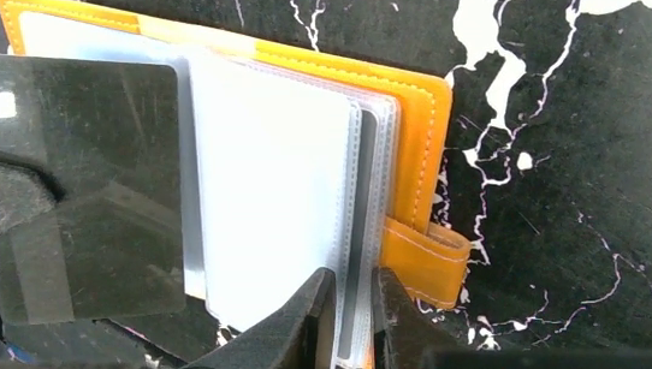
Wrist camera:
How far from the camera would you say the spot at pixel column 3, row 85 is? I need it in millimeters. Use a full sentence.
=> From the viewpoint of this photo, the spot at pixel column 3, row 85 is 143 millimeters away.
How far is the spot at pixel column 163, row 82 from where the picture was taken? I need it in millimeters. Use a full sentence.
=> Seen from the camera, the spot at pixel column 163, row 82 lies at a depth of 151 millimeters.
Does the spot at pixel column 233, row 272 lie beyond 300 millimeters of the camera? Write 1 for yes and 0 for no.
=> 0
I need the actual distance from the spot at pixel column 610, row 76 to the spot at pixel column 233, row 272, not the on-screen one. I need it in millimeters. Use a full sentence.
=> The spot at pixel column 233, row 272 lies at a distance from the spot at pixel column 610, row 76 of about 126 millimeters.
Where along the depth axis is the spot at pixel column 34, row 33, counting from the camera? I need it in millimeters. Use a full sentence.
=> The depth of the spot at pixel column 34, row 33 is 187 millimeters.
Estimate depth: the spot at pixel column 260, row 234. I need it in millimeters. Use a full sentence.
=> The camera is separated from the spot at pixel column 260, row 234 by 163 millimeters.
